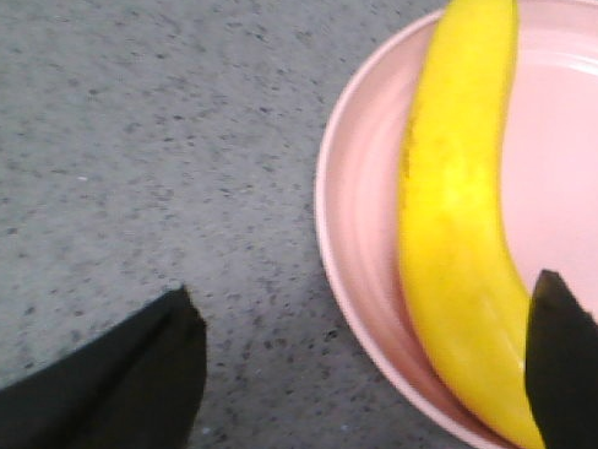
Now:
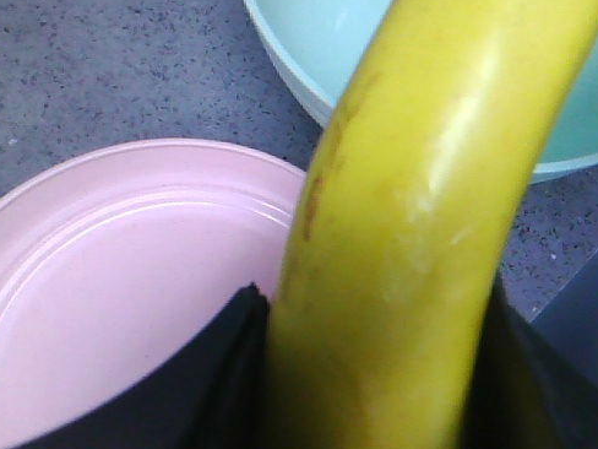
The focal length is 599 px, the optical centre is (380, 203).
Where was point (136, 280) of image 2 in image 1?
[554, 154]
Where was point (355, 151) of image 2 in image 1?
moved
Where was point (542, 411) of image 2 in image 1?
on the gripper
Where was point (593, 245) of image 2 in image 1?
out of view
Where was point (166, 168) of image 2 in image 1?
out of view
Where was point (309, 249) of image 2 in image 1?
moved
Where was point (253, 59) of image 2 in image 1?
out of view
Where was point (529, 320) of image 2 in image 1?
out of view
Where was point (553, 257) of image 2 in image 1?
out of view
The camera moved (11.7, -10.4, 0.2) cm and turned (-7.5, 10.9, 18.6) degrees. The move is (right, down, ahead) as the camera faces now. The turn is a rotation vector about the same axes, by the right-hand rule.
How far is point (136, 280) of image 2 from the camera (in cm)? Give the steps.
Match in image 1: (554, 154)
Lens distortion: small
With the camera's turn undone = (554, 154) rotated by (7.5, -10.9, -18.6) degrees = (403, 43)
Disparity in x = 403 - 136 = 267 px
Pixels from centre = 403 - 380 = 23 px
Depth = (focal length · move right - pixels from centre · move ahead) / disparity = (599 · 11.7 - 23 · 0.2) / 267 = (7008.3 - 4.6) / 267 = 7003.7 / 267 = 26.2 cm
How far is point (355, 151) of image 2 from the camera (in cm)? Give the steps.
Match in image 1: it moved, so can't triangulate
Depth ≈ 9.7 cm
